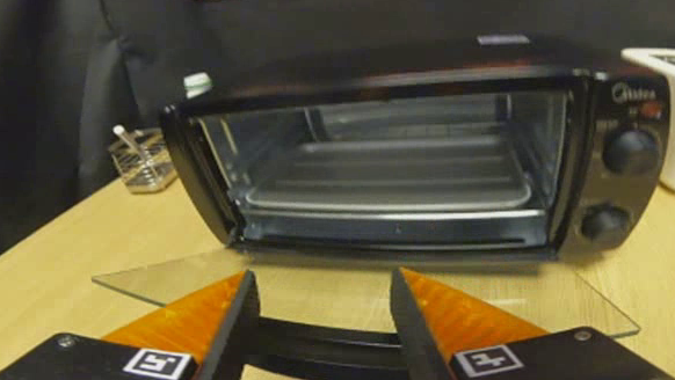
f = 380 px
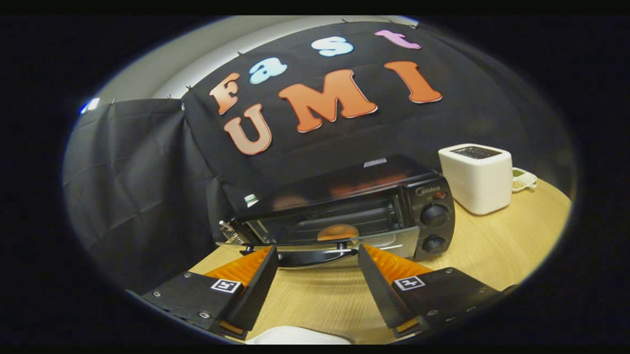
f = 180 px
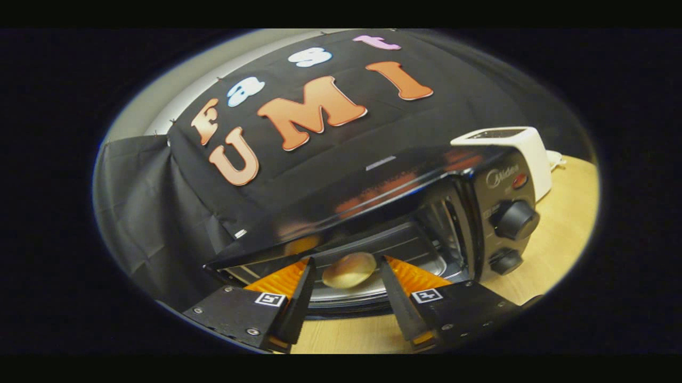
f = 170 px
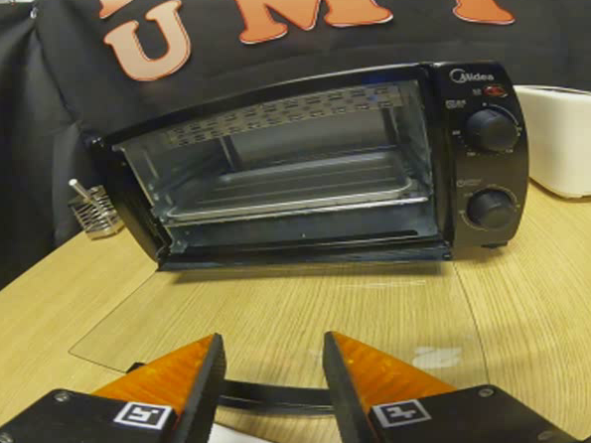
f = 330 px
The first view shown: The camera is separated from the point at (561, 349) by 79 mm.
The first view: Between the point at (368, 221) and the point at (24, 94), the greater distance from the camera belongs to the point at (24, 94).
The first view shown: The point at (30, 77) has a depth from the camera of 667 mm.
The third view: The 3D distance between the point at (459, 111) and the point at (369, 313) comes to 828 mm.
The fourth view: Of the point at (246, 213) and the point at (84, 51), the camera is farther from the point at (84, 51).
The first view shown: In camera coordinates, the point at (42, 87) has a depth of 707 mm.
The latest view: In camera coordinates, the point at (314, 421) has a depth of 154 mm.
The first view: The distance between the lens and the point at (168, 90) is 958 mm.
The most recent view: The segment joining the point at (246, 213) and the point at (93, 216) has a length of 401 mm.
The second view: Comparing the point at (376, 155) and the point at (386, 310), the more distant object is the point at (376, 155).
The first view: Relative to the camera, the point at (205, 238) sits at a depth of 416 mm.
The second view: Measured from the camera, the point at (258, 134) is 839 mm away.
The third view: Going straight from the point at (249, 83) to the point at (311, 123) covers 421 mm.
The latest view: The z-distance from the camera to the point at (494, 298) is 215 mm.
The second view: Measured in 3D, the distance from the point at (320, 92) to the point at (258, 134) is 385 mm.
